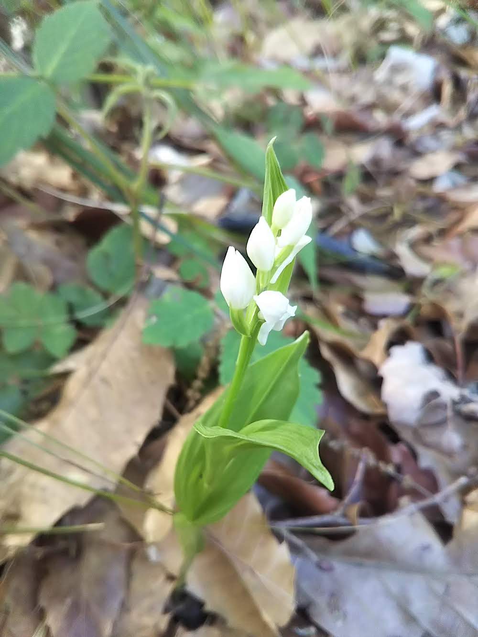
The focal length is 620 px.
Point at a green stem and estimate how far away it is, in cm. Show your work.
Position in the image: (141, 177)
Endpoints: (136, 258), (148, 97)
Size in pixels = √((148 - 136)² + (258 - 97)²) = 161 px
Actual size ≈ 4.2 cm
Depth = focal length × actual size / size in pixels = 620 × 4.2 / 161 = 16.2 cm
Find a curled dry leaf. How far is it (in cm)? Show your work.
Position in the image: (296, 490)
Endpoints: (263, 470), (334, 510)
Size in pixels = √((334 - 263)² + (510 - 470)²) = 81 px
Actual size ≈ 1.8 cm
Depth = focal length × actual size / size in pixels = 620 × 1.8 / 81 = 13.8 cm
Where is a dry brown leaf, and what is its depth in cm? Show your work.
Position in the image: (167, 472)
Endpoints: (146, 541), (221, 388)
Size in pixels = √((221 - 146)² + (541 - 388)²) = 170 px
Actual size ≈ 3.7 cm
Depth = focal length × actual size / size in pixels = 620 × 3.7 / 170 = 13.5 cm
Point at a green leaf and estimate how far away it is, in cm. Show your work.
Position in the image: (247, 409)
Endpoints: (186, 516), (305, 332)
Size in pixels = √((305 - 186)² + (516 - 332)²) = 219 px
Actual size ≈ 4.0 cm
Depth = focal length × actual size / size in pixels = 620 × 4.0 / 219 = 11.3 cm
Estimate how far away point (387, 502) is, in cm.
14.4
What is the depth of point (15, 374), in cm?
14.9
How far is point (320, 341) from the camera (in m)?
0.166
